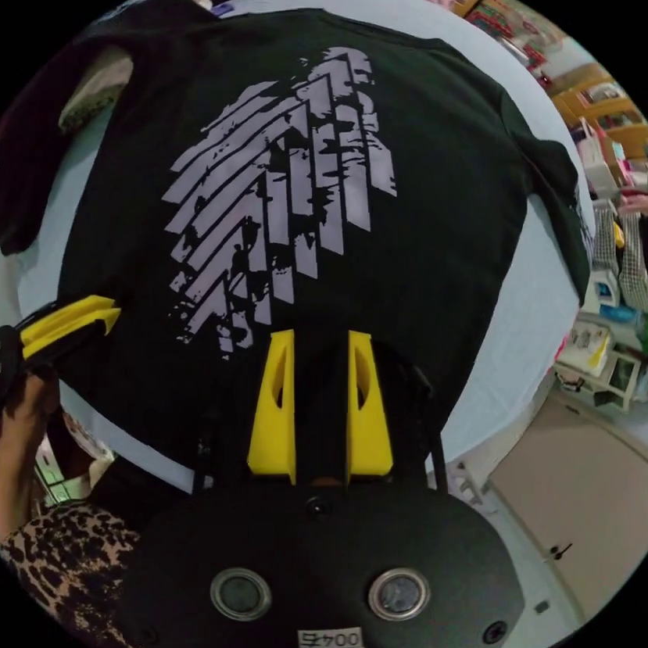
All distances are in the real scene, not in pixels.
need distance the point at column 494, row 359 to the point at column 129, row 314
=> Estimated: 17.1 inches.
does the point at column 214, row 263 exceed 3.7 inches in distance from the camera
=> Yes
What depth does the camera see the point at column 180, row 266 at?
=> About 7.2 inches from the camera.
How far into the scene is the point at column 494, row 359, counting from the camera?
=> Estimated at 8.6 inches.
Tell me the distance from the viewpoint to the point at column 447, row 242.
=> Around 7.5 inches.
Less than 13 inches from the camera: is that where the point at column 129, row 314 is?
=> Yes
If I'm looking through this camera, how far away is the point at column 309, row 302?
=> 7.7 inches or so.
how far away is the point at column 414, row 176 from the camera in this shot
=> 7.1 inches.
